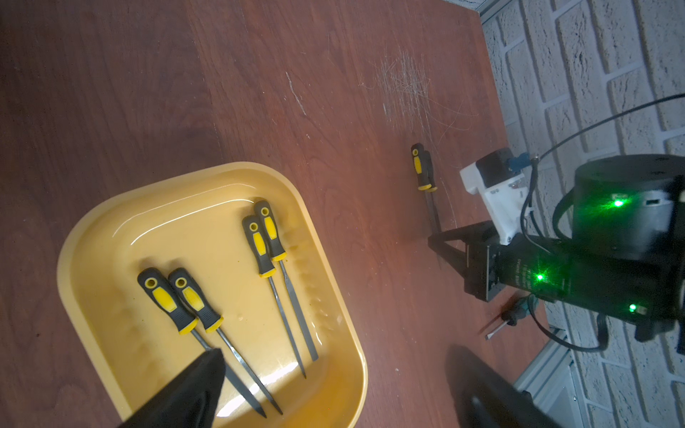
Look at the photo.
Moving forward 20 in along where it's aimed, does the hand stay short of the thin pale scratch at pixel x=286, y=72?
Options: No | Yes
No
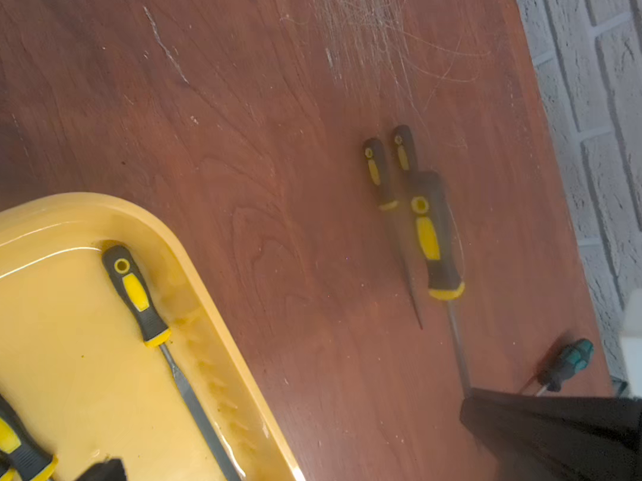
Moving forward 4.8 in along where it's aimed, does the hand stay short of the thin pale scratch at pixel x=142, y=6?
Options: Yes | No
Yes
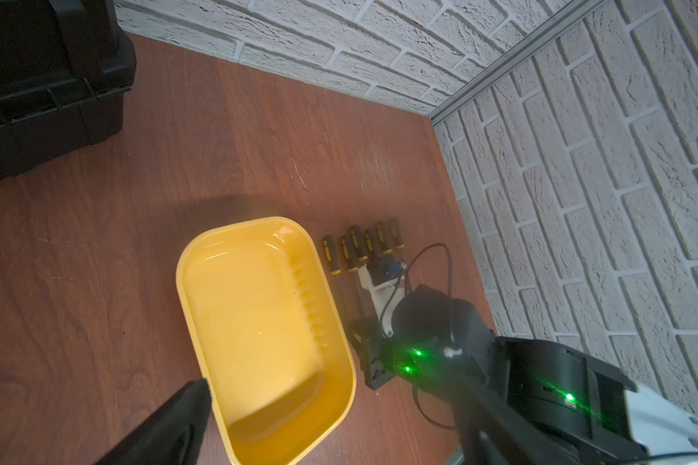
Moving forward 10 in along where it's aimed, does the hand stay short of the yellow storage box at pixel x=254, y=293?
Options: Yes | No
No
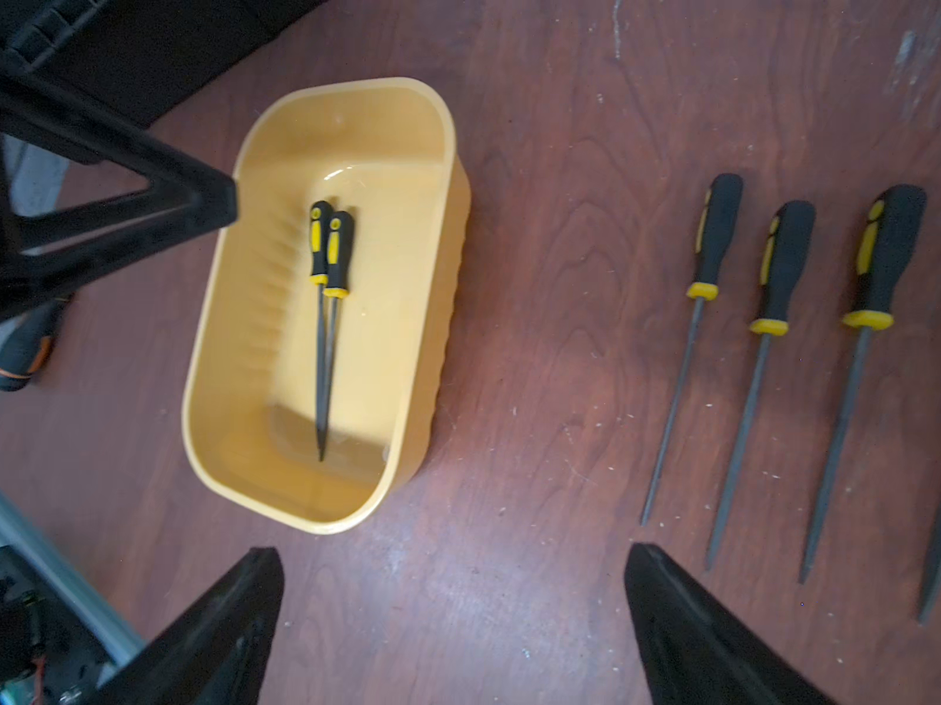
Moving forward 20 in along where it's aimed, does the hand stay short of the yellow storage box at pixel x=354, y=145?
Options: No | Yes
No
